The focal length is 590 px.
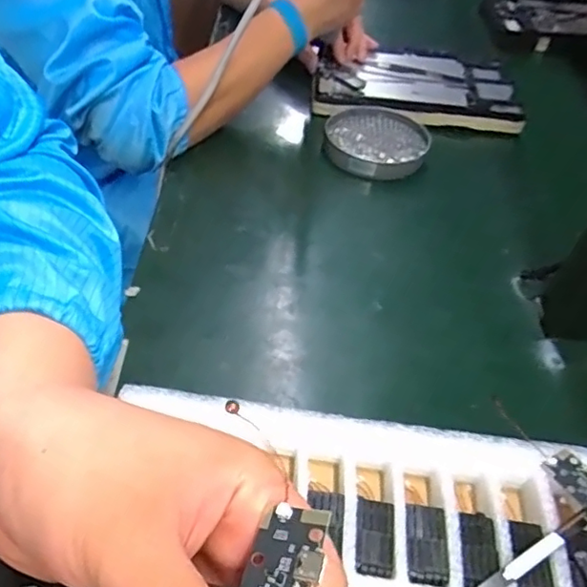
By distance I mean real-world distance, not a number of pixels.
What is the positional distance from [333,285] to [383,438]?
23.2cm

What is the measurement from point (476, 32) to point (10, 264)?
1007 mm

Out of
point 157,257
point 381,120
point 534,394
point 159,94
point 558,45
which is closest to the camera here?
point 534,394

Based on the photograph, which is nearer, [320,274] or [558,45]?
[320,274]

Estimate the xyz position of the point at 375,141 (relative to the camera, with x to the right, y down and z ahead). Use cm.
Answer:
(8.9, -17.2, 71.1)

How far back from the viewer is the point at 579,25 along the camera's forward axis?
42.19 inches

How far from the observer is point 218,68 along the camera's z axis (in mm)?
672

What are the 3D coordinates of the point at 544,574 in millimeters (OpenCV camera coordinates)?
(117, 134, 291)

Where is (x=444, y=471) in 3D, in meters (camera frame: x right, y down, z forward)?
(0.079, 0.096, 0.322)

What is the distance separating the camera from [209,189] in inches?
25.07

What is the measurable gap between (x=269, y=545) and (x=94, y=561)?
0.05m

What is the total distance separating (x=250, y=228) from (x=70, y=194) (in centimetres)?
28.8

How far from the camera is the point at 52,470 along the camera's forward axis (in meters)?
0.16

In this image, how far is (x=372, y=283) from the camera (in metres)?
0.56

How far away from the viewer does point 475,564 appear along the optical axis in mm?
288

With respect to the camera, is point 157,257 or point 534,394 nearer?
point 534,394

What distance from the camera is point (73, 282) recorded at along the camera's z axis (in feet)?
0.84

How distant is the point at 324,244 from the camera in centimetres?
58.2

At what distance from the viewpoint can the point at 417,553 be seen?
290 mm

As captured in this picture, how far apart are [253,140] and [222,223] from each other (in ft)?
0.62

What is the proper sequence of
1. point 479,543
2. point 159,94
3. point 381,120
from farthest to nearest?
point 381,120 → point 159,94 → point 479,543

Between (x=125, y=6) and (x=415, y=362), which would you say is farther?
(x=125, y=6)

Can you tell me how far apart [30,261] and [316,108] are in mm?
561
